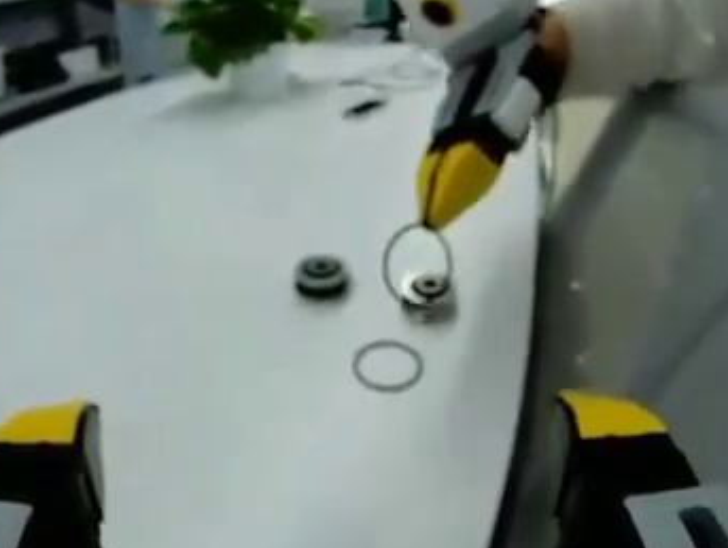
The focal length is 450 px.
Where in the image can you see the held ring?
[417, 258]

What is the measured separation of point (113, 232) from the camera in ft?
1.424

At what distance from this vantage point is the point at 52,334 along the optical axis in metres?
0.292

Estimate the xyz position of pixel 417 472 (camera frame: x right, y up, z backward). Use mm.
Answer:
(30, -107, -224)

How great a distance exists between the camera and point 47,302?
32.5 cm

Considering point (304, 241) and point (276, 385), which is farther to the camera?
point (304, 241)

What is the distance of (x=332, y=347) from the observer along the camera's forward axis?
304 millimetres

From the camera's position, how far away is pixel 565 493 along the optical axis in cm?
8.5

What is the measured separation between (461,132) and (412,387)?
0.157 m

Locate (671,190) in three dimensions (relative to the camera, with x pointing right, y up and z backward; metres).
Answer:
(0.206, 0.045, -0.245)

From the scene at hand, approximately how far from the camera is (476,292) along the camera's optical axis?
354 millimetres

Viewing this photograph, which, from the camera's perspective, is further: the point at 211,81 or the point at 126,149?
the point at 211,81

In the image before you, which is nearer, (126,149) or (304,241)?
(304,241)

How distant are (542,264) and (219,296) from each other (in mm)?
298

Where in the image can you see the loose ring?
(387, 366)

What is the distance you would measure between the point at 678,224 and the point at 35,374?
43.3 centimetres

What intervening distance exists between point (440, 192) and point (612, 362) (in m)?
0.141

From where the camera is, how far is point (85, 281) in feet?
1.163

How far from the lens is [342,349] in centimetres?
30.3
